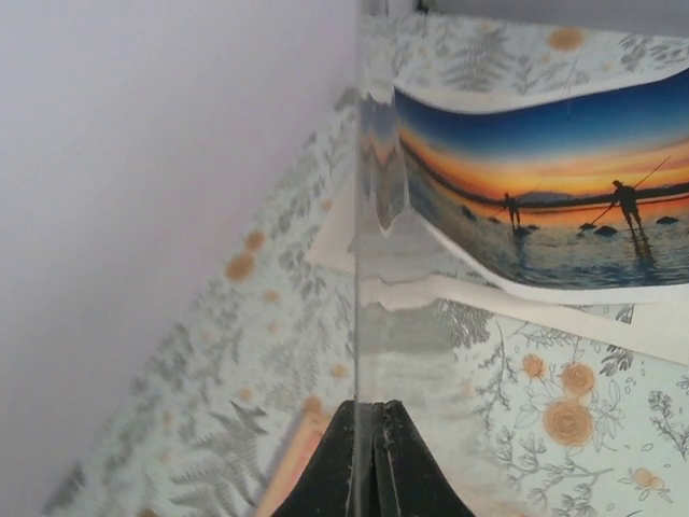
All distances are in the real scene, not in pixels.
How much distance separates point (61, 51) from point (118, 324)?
0.28 m

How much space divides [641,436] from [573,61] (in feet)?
1.52

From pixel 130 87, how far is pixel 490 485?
1.581 feet

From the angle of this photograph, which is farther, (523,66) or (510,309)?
(523,66)

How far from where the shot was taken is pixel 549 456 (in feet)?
1.27

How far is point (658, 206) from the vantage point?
0.46 meters

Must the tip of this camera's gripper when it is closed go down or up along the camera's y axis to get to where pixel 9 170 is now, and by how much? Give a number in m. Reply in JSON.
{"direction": "up", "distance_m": 0.105}

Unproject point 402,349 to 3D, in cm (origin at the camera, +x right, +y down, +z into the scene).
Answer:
(5.9, 9.3, 47.5)

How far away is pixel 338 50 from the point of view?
2.187 feet

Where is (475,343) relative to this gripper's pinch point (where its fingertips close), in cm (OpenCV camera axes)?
(12.4, 4.9, 36.1)

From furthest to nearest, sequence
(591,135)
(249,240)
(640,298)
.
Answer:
(249,240)
(591,135)
(640,298)

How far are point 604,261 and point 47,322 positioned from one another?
0.55 m

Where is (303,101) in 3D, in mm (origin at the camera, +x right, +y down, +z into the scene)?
(-56, -215, 641)

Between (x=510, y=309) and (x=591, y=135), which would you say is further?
(x=591, y=135)

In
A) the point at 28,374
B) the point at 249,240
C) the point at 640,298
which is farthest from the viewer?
the point at 249,240

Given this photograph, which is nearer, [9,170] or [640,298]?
[9,170]

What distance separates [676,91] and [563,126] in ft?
0.43

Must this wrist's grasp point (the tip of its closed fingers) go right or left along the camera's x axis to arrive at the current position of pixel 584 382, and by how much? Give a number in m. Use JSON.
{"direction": "right", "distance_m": 0.209}

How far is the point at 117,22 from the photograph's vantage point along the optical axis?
40.9 cm

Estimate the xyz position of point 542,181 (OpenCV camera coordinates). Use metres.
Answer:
(0.225, -0.087, 0.520)

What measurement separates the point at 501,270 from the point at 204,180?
0.35 m

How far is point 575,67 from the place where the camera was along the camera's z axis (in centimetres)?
58.6

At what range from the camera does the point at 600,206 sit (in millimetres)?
483

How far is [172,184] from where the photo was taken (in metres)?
0.52

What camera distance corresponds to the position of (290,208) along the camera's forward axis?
0.62m

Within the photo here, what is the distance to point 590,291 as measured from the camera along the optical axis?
0.44m

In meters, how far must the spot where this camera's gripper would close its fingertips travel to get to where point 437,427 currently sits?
0.36
